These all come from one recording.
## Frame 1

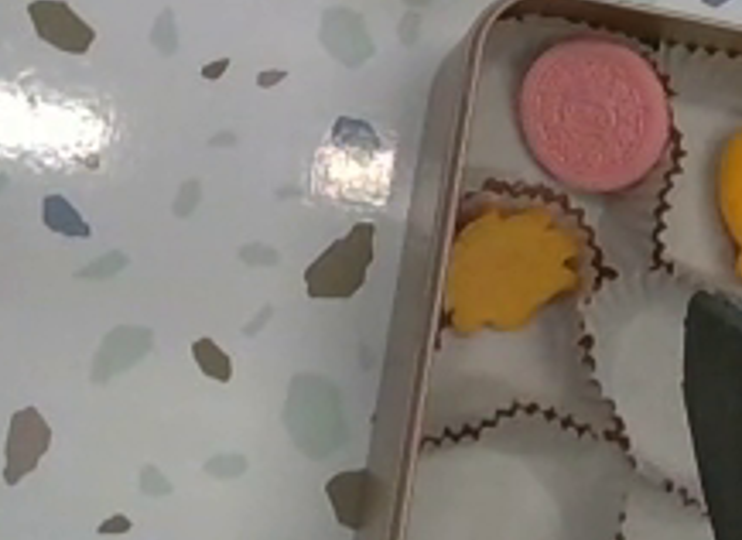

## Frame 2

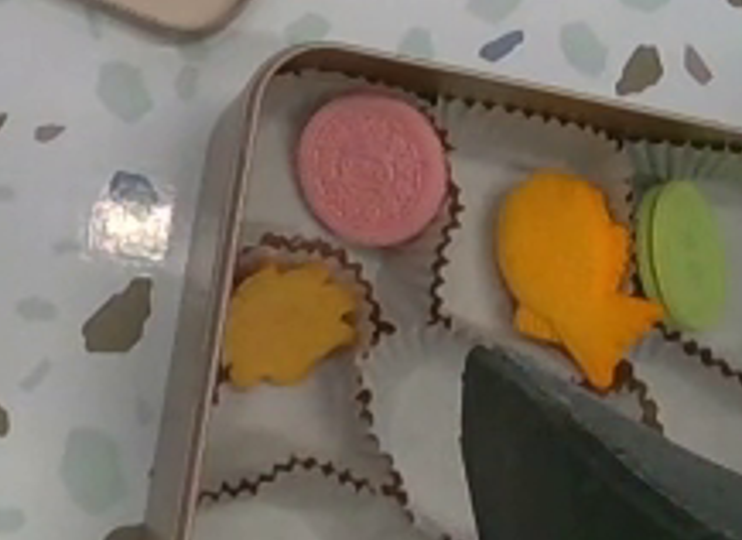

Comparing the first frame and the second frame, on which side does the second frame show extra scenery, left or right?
right
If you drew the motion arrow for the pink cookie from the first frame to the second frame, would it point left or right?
left
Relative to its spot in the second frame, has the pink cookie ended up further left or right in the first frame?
right
